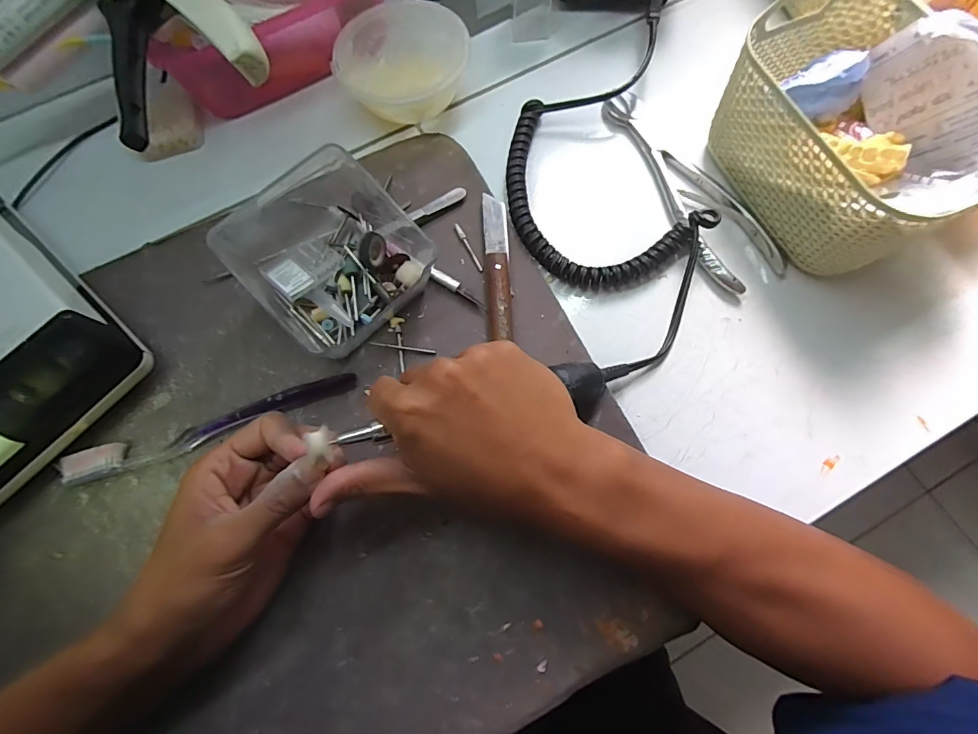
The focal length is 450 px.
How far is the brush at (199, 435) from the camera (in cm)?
29.0
